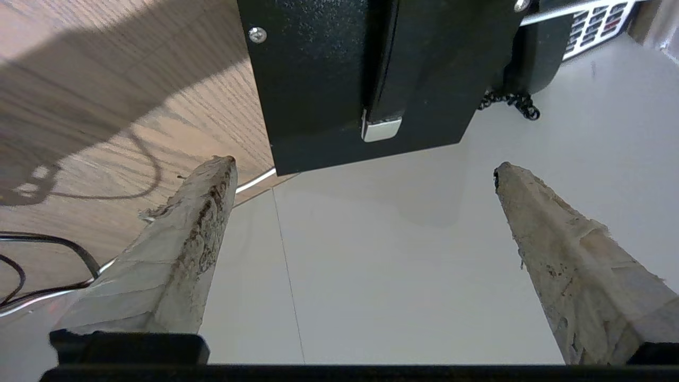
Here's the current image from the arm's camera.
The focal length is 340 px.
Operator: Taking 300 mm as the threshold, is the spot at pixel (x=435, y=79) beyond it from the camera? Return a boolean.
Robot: false
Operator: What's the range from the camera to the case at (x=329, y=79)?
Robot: Maybe 196 mm.
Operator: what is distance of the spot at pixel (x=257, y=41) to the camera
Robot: Maybe 166 mm.
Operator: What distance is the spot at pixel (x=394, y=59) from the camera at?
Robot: It's about 184 mm away.
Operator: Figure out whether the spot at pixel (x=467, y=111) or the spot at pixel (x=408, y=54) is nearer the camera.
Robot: The spot at pixel (x=408, y=54), I think.
